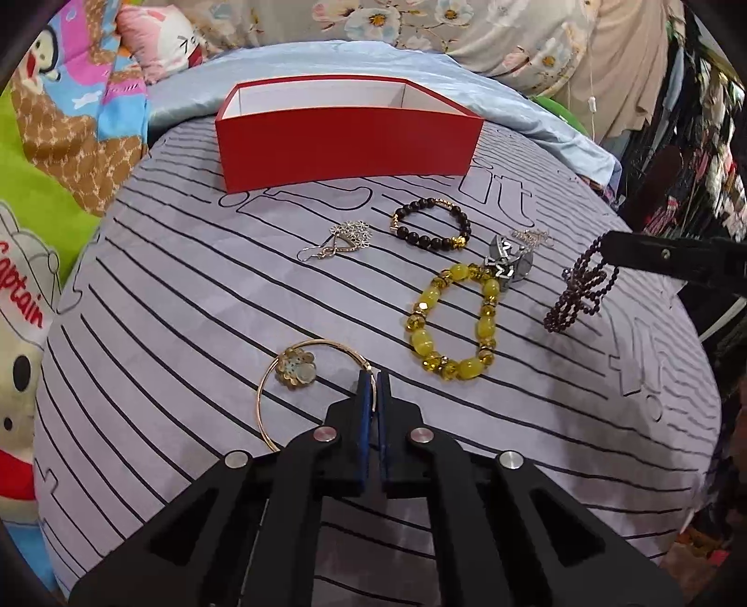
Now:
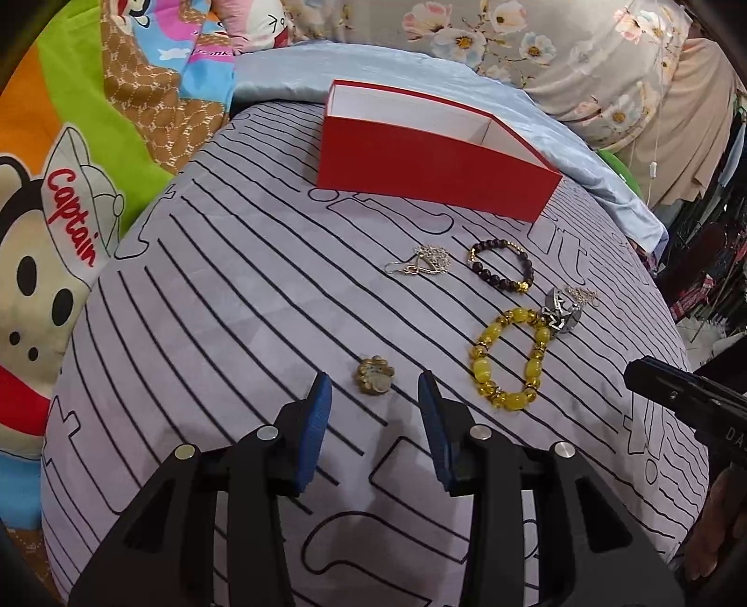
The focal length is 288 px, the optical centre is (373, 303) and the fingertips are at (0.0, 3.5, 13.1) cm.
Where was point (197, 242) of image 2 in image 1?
[121, 279]
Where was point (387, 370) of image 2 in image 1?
[306, 357]
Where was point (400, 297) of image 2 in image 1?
[318, 283]
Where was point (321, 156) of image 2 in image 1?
[223, 161]
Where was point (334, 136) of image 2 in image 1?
[230, 138]
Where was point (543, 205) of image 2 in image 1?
[472, 154]
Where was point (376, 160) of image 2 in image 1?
[277, 151]
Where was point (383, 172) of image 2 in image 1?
[287, 160]
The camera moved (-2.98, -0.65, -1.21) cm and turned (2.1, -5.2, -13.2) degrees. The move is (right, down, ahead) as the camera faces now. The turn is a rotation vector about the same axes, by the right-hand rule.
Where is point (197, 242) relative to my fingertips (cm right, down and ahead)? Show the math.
Match in image 1: (121, 279)
Lens distortion: too large to triangulate
Depth by eye: about 16.3 cm
Right of the camera: about -11.7 cm
Down from the camera: about -4.1 cm
Offset = (right, down, depth) - fingertips = (-11.7, -4.1, 16.3) - (0.0, 3.5, 13.1) = (-11.7, -7.6, 3.2) cm
Would closing now pinch that exact spot? no
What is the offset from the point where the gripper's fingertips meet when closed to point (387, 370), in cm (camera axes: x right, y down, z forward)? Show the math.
Match in image 1: (306, 357)
Lens distortion: small
With the camera's turn undone = (306, 357) rotated by (-2.1, 5.2, 13.2) degrees = (321, 353)
Parallax in x = 321 - 387 = -66 px
Pixels from centre = 321 - 373 = -52 px
Depth = (focal length * move right - pixels from centre * move ahead) / parallax = (288 * (-2.98) - (-52) * (-1.21)) / (-66) = (-858.24 - 62.92) / (-66) = -921.16 / (-66) = 14.0 cm
Right of the camera = (x - centre x) * depth / focal length = (387 - 373) * 14.0 / 288 = 0.7 cm
Down from the camera = (y - centre y) * depth / focal length = (370 - 303) * 14.0 / 288 = 3.3 cm
Offset = (right, down, depth) - fingertips = (0.7, 3.3, 14.0) - (0.0, 3.5, 13.1) = (0.7, -0.2, 0.9) cm
Would closing now pinch that exact spot? maybe
